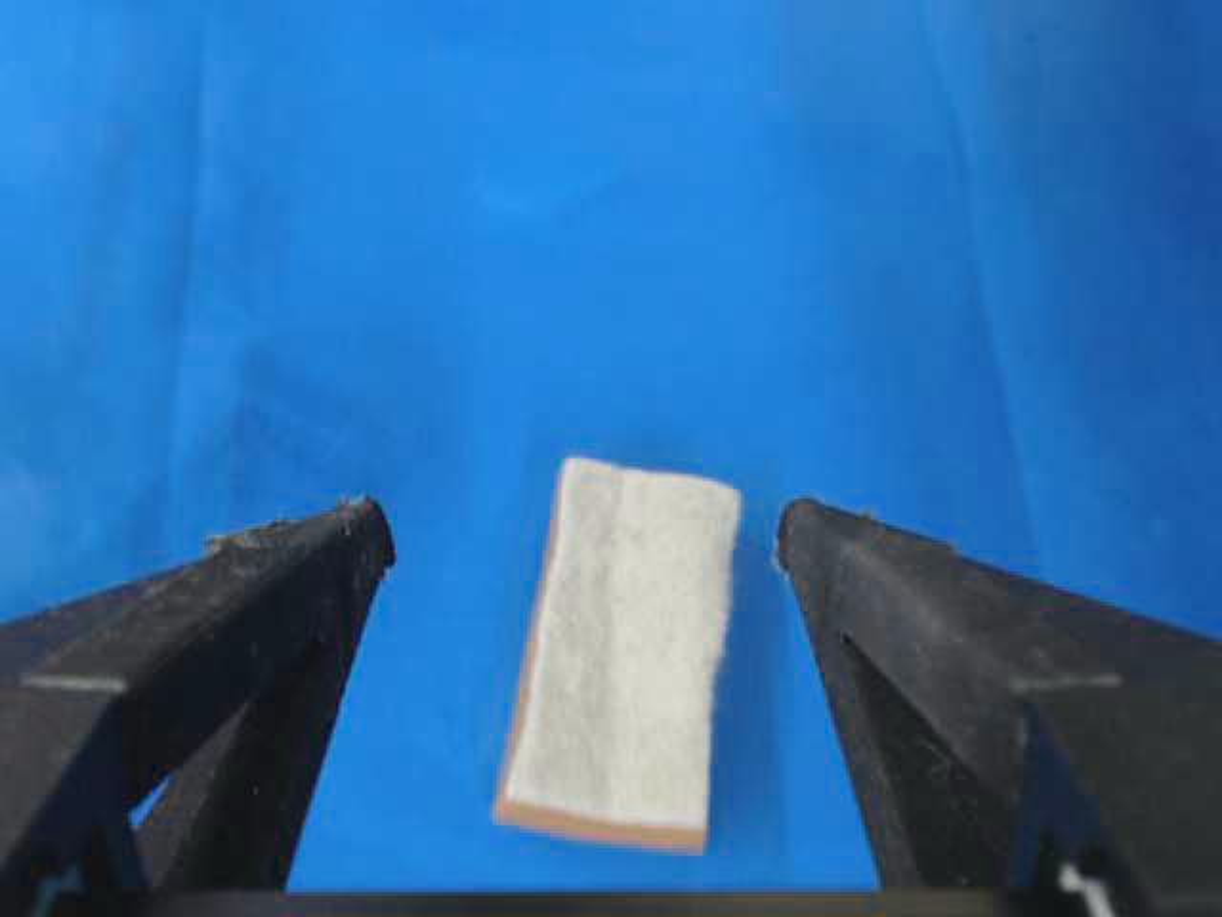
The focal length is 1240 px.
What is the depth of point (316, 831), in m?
0.35
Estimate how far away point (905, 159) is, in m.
0.48
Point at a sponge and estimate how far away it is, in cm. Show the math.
Location: (629, 652)
Endpoints: (598, 840), (654, 470)
Apparent span = sqrt((654 - 598)**2 + (840 - 470)**2) = 374 px
True span ~ 11.0 cm
Depth = focal length * true span / apparent span = 1240 * 11.0 / 374 = 36.5 cm
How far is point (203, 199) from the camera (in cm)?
45.1
